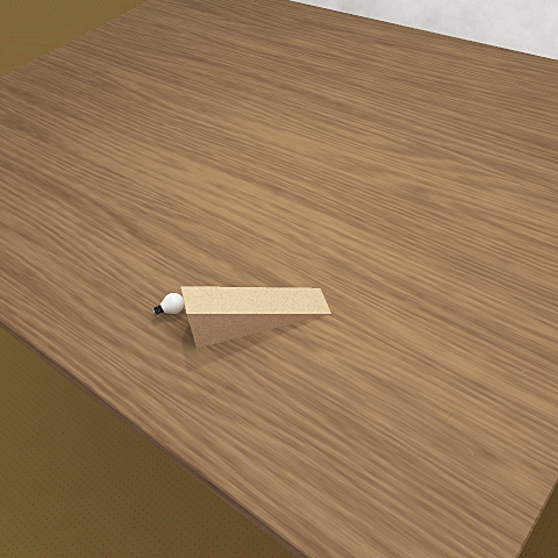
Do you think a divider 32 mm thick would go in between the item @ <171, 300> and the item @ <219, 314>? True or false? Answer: false
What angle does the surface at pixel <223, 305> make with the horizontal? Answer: around 20 deg
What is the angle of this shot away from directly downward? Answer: around 45 deg
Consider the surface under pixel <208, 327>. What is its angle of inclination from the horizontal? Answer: around 90 deg
